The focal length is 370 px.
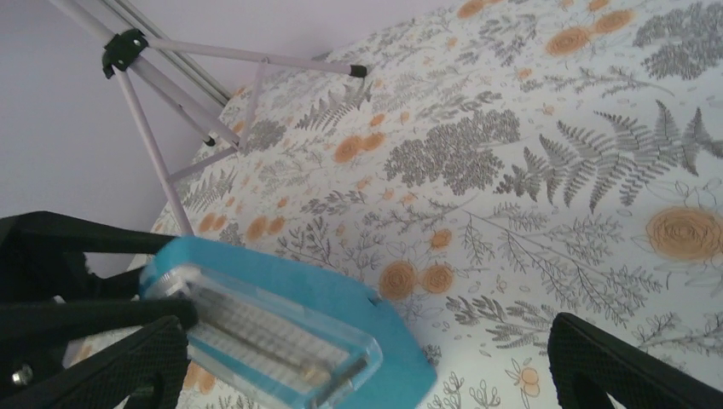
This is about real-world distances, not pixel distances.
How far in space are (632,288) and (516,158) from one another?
0.483 feet

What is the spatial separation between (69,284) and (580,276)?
32.0cm

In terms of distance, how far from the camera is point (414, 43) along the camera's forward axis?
545mm

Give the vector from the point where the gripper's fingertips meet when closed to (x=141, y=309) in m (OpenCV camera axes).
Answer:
(-0.099, 0.011, 0.063)

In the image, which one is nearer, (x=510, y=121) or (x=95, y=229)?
(x=95, y=229)

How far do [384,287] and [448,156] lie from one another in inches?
6.07

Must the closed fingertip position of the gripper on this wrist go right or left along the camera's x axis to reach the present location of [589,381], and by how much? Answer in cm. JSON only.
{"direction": "right", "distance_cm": 4.7}

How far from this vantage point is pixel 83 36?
2.300ft

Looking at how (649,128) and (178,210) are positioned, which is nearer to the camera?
(649,128)

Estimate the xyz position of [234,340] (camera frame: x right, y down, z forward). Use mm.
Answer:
(-65, 67, 184)

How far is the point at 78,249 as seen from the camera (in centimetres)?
18.8

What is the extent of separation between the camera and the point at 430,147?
41.1cm

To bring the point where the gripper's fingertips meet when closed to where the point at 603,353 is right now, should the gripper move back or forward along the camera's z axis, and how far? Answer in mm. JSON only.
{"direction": "back", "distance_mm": 23}

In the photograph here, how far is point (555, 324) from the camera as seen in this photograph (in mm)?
93

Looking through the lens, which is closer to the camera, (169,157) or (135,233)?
(135,233)

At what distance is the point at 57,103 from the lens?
66.3 centimetres

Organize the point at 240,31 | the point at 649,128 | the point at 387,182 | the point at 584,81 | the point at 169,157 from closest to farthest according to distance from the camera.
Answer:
the point at 649,128, the point at 584,81, the point at 387,182, the point at 240,31, the point at 169,157

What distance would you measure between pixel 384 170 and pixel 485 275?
0.18 metres

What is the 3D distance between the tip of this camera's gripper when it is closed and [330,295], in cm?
14.2

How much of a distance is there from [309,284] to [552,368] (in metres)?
0.16

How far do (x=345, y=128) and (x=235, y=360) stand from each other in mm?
397

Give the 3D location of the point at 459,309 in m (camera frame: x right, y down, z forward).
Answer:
(0.078, 0.082, 0.295)

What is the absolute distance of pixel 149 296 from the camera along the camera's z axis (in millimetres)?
183

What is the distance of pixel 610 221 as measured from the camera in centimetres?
26.7

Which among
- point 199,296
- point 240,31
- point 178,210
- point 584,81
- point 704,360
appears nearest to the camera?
point 199,296

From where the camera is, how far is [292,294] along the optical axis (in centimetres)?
21.3

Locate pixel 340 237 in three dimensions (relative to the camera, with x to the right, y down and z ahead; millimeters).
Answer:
(-26, 34, 418)
